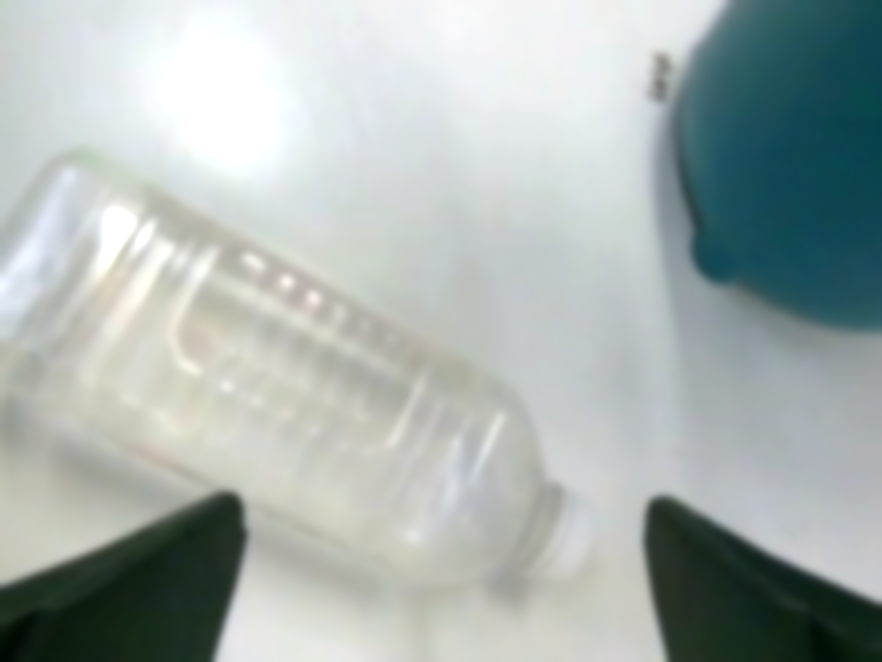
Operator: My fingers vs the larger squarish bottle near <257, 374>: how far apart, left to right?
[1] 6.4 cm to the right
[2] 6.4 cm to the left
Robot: [2] 6.4 cm to the left
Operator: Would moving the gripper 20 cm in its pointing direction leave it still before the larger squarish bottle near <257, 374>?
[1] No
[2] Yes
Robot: [1] No
